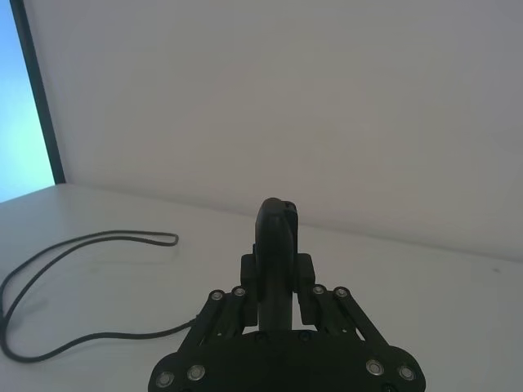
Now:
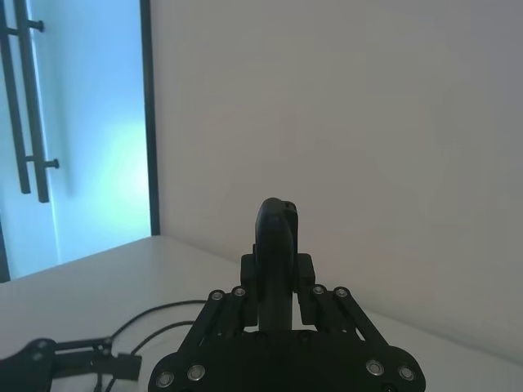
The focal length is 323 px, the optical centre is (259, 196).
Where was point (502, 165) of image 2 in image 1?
[366, 73]
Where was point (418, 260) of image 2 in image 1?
[308, 170]
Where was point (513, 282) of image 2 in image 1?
[379, 177]
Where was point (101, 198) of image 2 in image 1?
out of view
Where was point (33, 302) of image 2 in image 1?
out of view
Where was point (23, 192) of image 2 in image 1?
out of view
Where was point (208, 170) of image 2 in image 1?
[106, 107]
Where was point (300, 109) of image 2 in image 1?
[190, 31]
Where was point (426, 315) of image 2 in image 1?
[317, 219]
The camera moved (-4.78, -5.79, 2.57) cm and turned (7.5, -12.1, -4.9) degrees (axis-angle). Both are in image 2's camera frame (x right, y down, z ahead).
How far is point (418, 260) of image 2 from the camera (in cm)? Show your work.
Match in image 1: (308, 170)
Lens distortion: small
Without the rotation = (308, 170) rotated by (-7.5, 12.1, 4.9) degrees = (381, 220)
Shift in y = 220 - 260 = -40 px
Pixels from centre = 220 - 196 = 24 px
Depth = (focal length * move down - pixels from centre * move ahead) / shift = (323 * (-5.79) - 24 * 2.57) / (-40) = (-1870.17 - 61.68) / (-40) = -1931.85 / (-40) = 48.3 cm
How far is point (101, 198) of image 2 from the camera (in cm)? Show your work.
Match in image 1: out of view, so can't triangulate
Depth ≈ 123.7 cm
